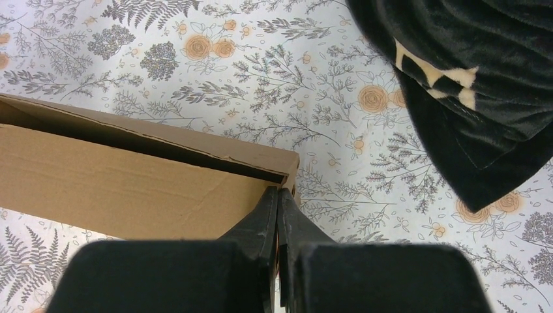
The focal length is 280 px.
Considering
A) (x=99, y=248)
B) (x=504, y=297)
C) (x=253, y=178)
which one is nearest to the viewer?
(x=99, y=248)

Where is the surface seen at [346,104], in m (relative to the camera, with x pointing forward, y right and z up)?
(0.380, 0.091, 0.075)

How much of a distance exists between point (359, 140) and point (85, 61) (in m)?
0.42

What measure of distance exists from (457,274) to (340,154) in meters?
0.34

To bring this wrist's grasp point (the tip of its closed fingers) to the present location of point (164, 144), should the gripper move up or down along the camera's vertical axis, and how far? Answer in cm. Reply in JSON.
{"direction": "up", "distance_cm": 3.0}

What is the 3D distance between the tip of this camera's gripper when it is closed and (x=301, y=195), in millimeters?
217

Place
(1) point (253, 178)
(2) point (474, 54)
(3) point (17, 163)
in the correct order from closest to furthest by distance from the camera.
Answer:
1. (1) point (253, 178)
2. (3) point (17, 163)
3. (2) point (474, 54)

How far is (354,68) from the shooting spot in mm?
388

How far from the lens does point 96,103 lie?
412 millimetres

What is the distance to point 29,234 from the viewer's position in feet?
1.26

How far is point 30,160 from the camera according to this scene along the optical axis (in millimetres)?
200

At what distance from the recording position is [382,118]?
37.2cm

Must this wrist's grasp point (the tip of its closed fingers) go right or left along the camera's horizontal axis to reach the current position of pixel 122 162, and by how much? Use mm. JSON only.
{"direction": "left", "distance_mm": 107}

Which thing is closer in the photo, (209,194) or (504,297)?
(209,194)

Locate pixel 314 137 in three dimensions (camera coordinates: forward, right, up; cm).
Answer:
(37.5, 4.7, 2.9)

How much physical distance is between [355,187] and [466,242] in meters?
0.15

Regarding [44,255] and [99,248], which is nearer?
[99,248]

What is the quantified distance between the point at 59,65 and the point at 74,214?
35.6cm

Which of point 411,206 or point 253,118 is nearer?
point 411,206

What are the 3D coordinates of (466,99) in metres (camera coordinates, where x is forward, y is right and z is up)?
(0.327, 0.219, 0.071)

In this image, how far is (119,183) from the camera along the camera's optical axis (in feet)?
0.63

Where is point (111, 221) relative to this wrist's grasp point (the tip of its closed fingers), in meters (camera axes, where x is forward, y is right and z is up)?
(0.040, -0.113, -0.023)

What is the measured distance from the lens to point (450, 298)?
29 millimetres

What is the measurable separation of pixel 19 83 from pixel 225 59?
32.5 centimetres

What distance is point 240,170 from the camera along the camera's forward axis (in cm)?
18.8

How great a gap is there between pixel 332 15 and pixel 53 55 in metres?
0.43

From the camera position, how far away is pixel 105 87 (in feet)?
1.36
